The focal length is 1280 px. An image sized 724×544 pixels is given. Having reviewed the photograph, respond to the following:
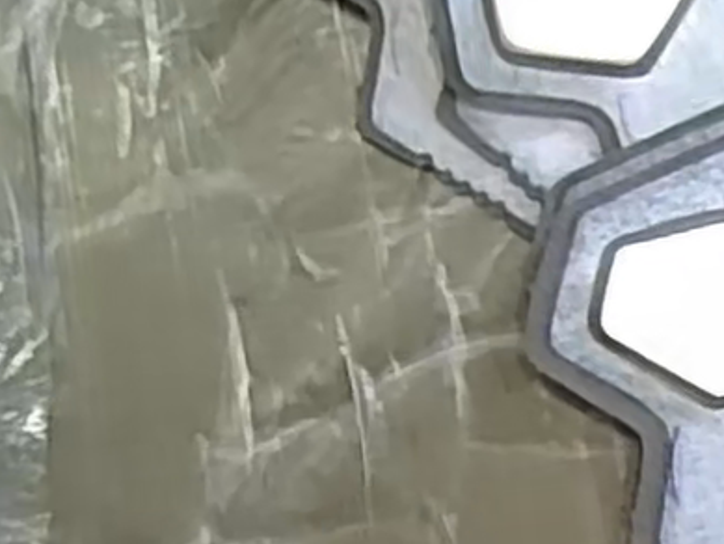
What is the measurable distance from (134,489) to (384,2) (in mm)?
131

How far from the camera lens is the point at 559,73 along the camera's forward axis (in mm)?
293

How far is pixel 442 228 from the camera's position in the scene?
0.307 m

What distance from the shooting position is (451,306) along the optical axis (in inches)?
11.91

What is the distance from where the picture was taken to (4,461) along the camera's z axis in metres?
0.326

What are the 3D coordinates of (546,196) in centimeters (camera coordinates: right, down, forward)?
(4.3, -1.7, 29.5)

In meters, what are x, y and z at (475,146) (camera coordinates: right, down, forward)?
(0.027, -0.029, 0.301)

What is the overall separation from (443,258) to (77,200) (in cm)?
9.5

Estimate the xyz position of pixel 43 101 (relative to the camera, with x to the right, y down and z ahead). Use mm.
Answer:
(-79, -42, 338)

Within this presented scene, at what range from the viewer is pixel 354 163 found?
1.037ft

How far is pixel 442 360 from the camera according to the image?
0.991 ft

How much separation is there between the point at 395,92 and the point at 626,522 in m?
0.114

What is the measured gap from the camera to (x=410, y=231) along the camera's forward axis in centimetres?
30.9

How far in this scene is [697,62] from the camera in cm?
28.7

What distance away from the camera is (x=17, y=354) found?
1.081 feet
